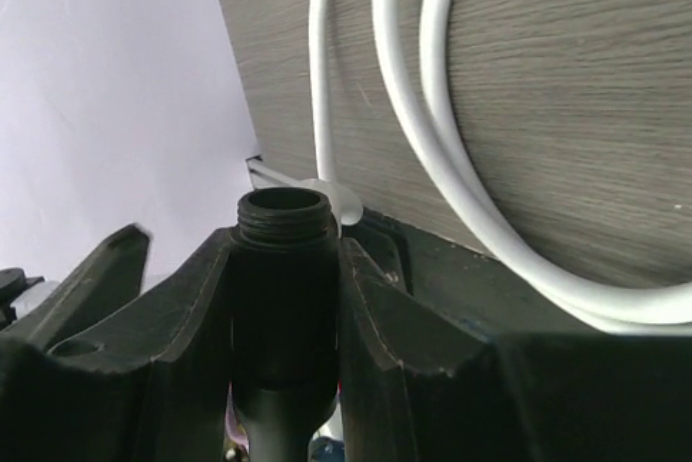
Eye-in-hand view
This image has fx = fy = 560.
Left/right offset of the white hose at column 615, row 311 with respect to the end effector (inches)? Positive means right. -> +5.4
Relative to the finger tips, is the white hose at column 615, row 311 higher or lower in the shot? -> lower
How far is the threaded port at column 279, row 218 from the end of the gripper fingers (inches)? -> 1.3
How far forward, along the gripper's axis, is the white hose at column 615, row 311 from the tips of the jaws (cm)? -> 2.7
